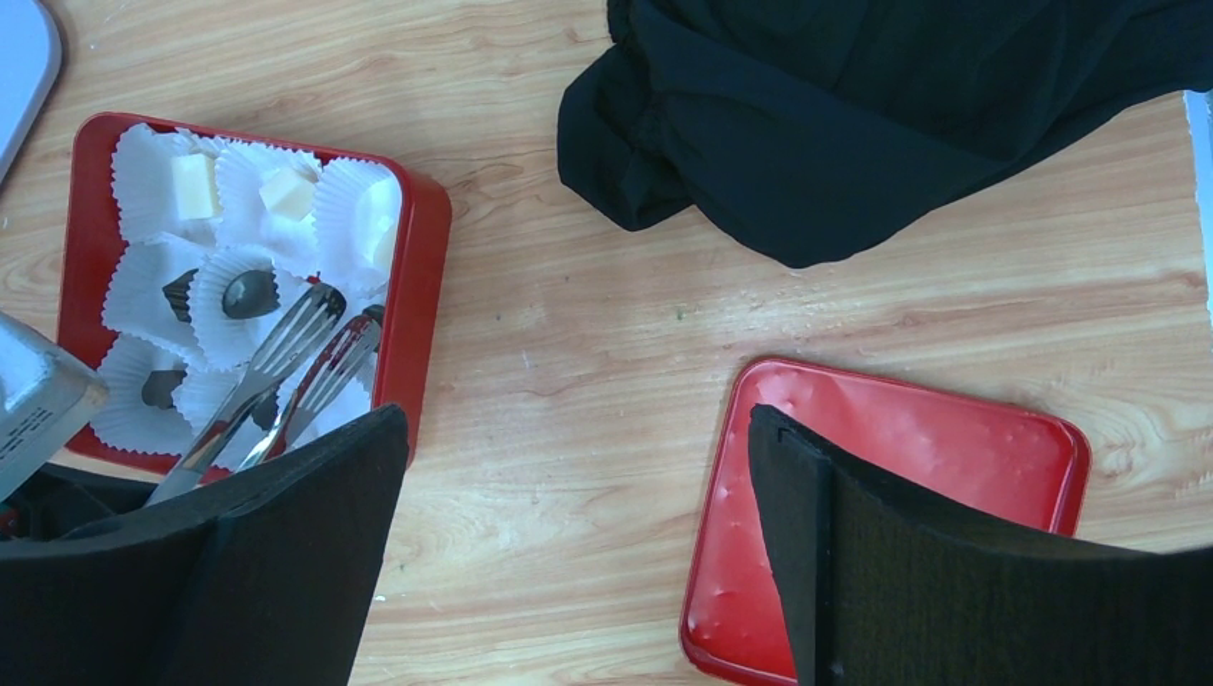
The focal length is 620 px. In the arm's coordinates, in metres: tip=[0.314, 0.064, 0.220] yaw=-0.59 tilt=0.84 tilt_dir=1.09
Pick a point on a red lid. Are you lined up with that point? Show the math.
Red lid: at (916, 458)
Going straight down, the gripper lands at: (634, 362)
Offset right in the picture ≈ 0.154 m
Offset up in the picture ≈ -0.052 m
Picture right, in the arm's axes = (cos(yaw), sin(yaw)) = (cos(-0.59), sin(-0.59)) = (0.831, -0.556)
Picture up, in the arm's axes = (-sin(yaw), cos(yaw)) = (0.556, 0.831)
Move = offset right × picture right + offset up × picture up = 0.154 × (0.831, -0.556) + (-0.052) × (0.556, 0.831) = (0.099, -0.129) m
Target = tip + move = (0.314, 0.064) + (0.099, -0.129) = (0.413, -0.065) m
Distance to move = √(0.099² + (-0.129)²) = 0.163 m
Lined up (within 0.02 m)? 0.163 ≥ 0.02, so no
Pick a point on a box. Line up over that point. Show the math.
Box: at (421, 245)
Going straight down, the gripper lands at: (634, 362)
Offset right in the picture ≈ -0.109 m
Offset up in the picture ≈ 0.062 m
Picture right, in the arm's axes = (cos(yaw), sin(yaw)) = (cos(-0.59), sin(-0.59)) = (0.831, -0.556)
Picture up, in the arm's axes = (-sin(yaw), cos(yaw)) = (0.556, 0.831)
Move = offset right × picture right + offset up × picture up = -0.109 × (0.831, -0.556) + 0.062 × (0.556, 0.831) = (-0.056, 0.112) m
Target = tip + move = (0.314, 0.064) + (-0.056, 0.112) = (0.258, 0.176) m
Distance to move = √((-0.056)² + 0.112²) = 0.125 m
Lined up already (within 0.02 m)? 0.125 ≥ 0.02, so no
